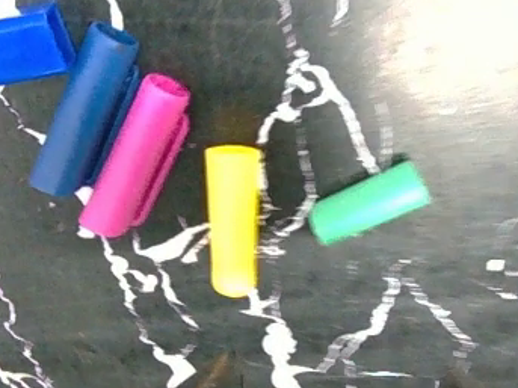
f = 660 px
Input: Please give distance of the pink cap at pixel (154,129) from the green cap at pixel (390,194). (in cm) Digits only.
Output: 6.1
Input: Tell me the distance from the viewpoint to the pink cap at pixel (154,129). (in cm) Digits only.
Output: 15.1
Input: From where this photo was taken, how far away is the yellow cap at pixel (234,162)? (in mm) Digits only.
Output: 155
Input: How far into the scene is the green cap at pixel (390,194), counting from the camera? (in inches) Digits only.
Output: 6.7
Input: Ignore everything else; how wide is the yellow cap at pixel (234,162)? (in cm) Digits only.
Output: 1.2
